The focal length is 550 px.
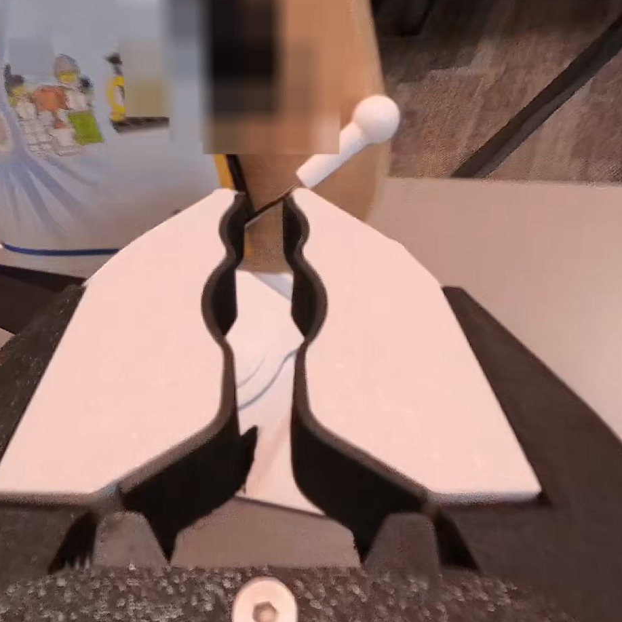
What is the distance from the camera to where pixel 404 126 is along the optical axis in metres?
1.453

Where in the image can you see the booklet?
(36, 39)

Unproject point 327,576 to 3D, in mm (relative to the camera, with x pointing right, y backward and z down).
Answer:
(1, -57, 24)

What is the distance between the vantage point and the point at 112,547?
0.198ft

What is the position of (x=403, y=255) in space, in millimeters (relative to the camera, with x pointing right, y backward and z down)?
(17, -104, -12)

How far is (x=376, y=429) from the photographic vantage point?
0.075 meters

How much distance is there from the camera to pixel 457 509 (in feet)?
0.224

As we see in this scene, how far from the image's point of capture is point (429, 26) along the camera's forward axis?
1623 millimetres

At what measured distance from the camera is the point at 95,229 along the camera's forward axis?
0.163 m

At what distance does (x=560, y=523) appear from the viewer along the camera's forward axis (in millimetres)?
68

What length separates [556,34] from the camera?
1382mm
